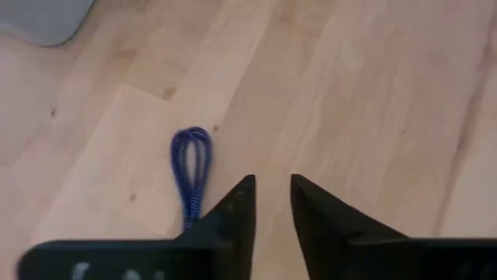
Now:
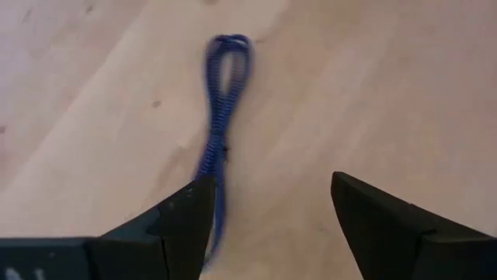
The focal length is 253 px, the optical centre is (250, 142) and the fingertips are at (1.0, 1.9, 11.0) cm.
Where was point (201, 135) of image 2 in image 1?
[178, 224]
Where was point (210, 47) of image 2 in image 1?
[173, 140]
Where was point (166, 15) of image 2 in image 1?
[129, 114]
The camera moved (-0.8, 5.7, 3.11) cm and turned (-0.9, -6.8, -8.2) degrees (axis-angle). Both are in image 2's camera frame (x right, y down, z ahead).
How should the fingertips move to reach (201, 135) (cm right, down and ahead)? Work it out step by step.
Match in image 1: (178, 224)
Lens distortion: small
With the camera's turn undone = (178, 224) rotated by (0.9, 6.8, 8.2) degrees = (199, 209)
Shift in y = 209 - 135 = 74 px
Pixels from centre = 209 - 142 = 67 px
Depth = (focal length · move down - pixels from centre · move ahead) / shift = (253 · 5.7 - 67 · 3.11) / 74 = (1442.1 - 208.37) / 74 = 1233.73 / 74 = 16.7 cm
Right of the camera = (x - centre x) · depth / focal length = (201 - 250) · 16.7 / 253 = -3.2 cm
Down from the camera = (y - centre y) · depth / focal length = (135 - 142) · 16.7 / 253 = -0.5 cm
Offset = (right, down, depth) - fingertips = (-3.2, -0.5, 16.7) - (1.0, 1.9, 11.0) = (-4.2, -2.4, 5.7) cm
Is that point where the fingertips would close? no
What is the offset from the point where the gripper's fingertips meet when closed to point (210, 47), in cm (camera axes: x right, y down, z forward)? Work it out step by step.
Match in image 1: (173, 140)
Lens distortion: small
With the camera's turn undone = (173, 140) rotated by (0.9, 6.8, 8.2) degrees = (206, 128)
Shift in y = 128 - 47 = 81 px
Pixels from centre = 128 - 142 = -14 px
Depth = (focal length · move down - pixels from centre · move ahead) / shift = (253 · 5.7 - (-14) · 3.11) / 81 = (1442.1 - (-43.54)) / 81 = 1485.64 / 81 = 18.3 cm
Right of the camera = (x - centre x) · depth / focal length = (210 - 250) · 18.3 / 253 = -2.9 cm
Down from the camera = (y - centre y) · depth / focal length = (47 - 142) · 18.3 / 253 = -6.9 cm
Offset = (right, down, depth) - fingertips = (-2.9, -6.9, 18.3) - (1.0, 1.9, 11.0) = (-3.9, -8.8, 7.3) cm
Is that point where the fingertips would close? no
